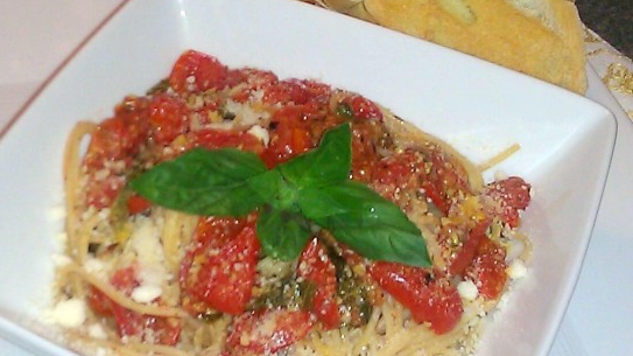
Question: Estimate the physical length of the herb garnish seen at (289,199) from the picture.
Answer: 8.1 centimeters.

